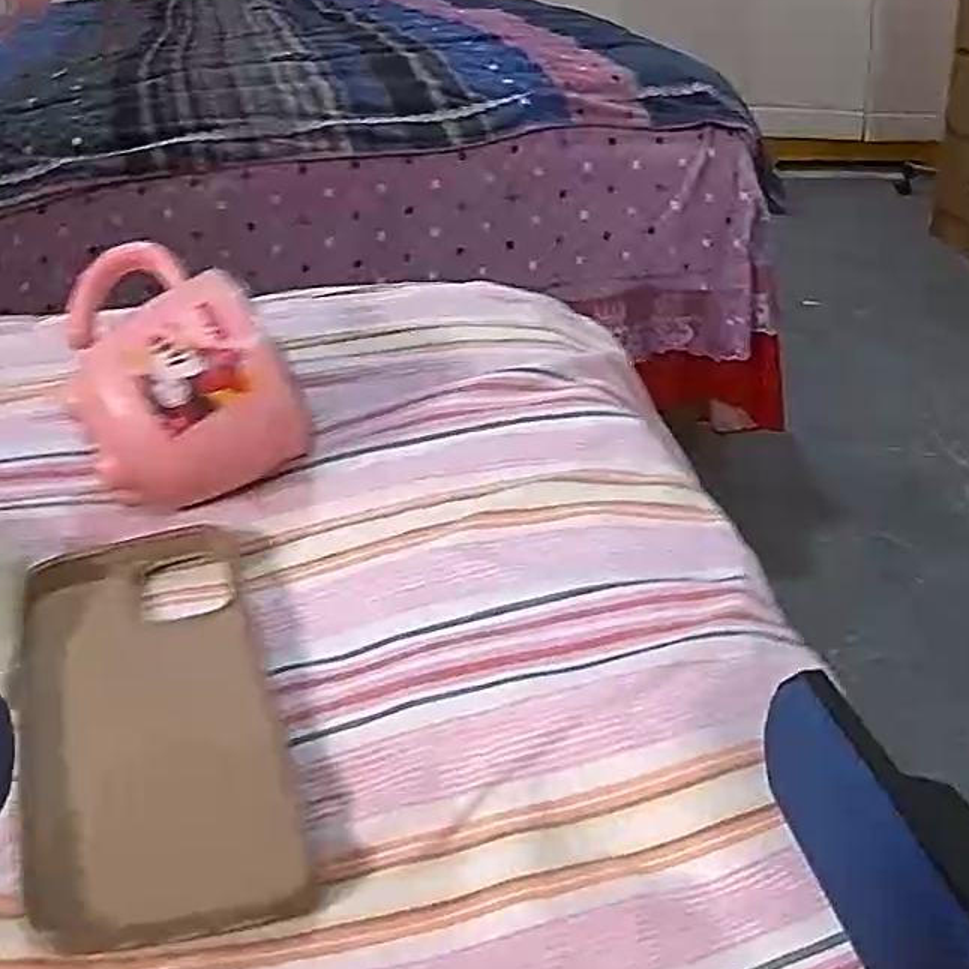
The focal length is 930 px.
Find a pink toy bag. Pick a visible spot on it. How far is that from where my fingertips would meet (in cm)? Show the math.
Where the fingertips would meet: pixel (381, 670), depth ≈ 13.1 cm
Pink toy bag: pixel (188, 404), depth ≈ 30.6 cm
Ahead = object depth - fingertip depth = 30.6 - 13.1 = 17.5 cm
Right of the fingertips ≈ -6.5 cm
Down from the fingertips ≈ -4.3 cm
Total distance = √(ahead² + right² + down²) = √(17.5² + (-6.5)² + (-4.3)²) = 19.2 cm
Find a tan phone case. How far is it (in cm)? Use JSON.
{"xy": [162, 824], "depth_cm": 21.9}
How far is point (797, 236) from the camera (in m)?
1.935
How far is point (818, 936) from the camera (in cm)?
17.7
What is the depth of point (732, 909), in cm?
18.8
